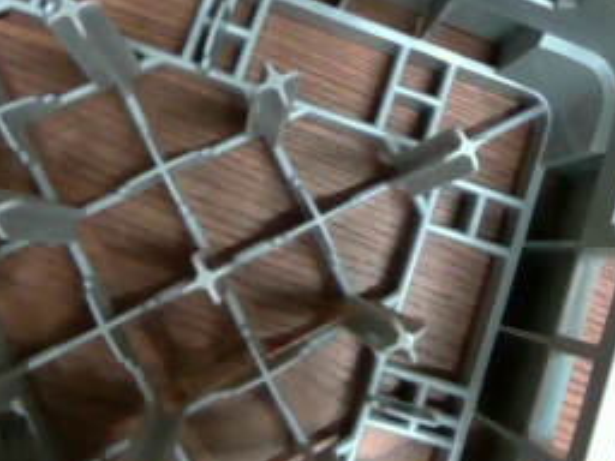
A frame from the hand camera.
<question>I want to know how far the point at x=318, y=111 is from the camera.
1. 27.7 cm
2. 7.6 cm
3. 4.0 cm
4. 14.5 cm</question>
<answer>1.</answer>
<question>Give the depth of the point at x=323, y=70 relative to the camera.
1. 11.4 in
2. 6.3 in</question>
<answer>1.</answer>
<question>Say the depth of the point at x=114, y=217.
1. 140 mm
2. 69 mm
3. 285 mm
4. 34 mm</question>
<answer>3.</answer>
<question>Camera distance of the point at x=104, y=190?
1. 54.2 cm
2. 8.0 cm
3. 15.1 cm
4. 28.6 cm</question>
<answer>4.</answer>
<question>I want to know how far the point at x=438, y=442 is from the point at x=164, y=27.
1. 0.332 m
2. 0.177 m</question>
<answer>2.</answer>
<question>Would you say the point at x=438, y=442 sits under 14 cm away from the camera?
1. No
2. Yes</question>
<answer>1.</answer>
